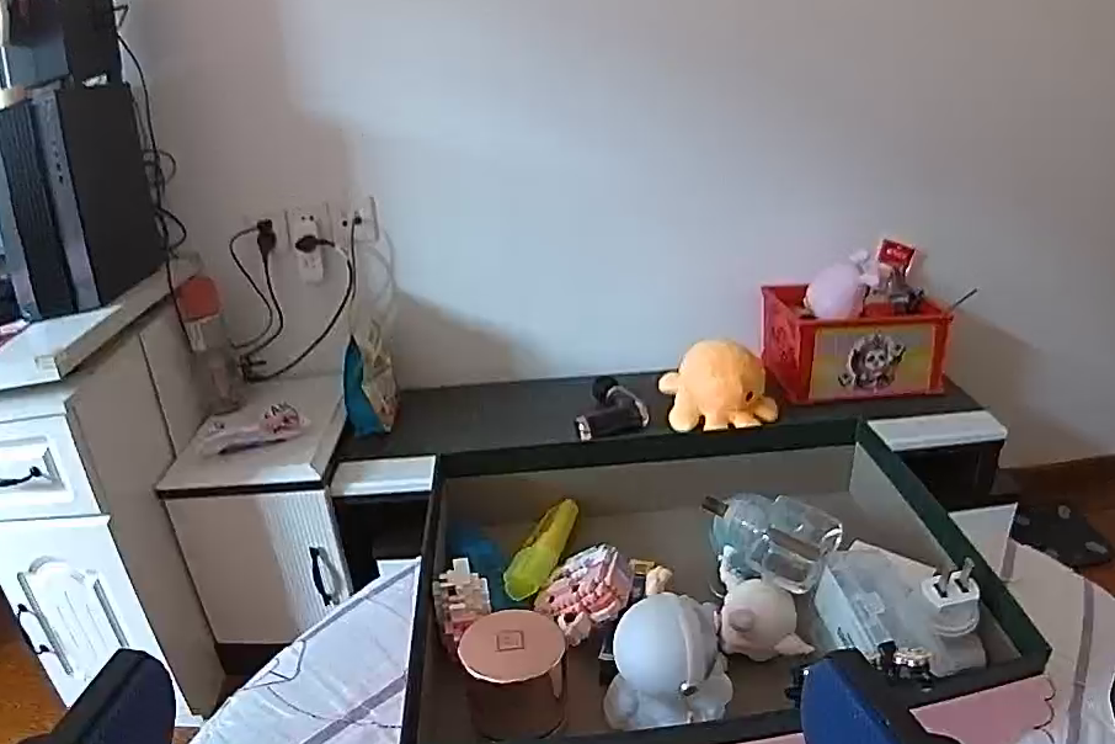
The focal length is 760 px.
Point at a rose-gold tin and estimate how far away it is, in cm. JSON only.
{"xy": [512, 674], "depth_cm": 29.7}
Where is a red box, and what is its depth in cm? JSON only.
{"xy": [855, 354], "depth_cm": 122.7}
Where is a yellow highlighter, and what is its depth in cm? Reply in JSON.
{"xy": [543, 547], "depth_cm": 40.9}
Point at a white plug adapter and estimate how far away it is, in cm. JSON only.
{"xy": [949, 598], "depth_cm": 29.1}
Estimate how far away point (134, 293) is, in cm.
116.5
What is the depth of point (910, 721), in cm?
8.6
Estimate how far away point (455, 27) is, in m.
1.211
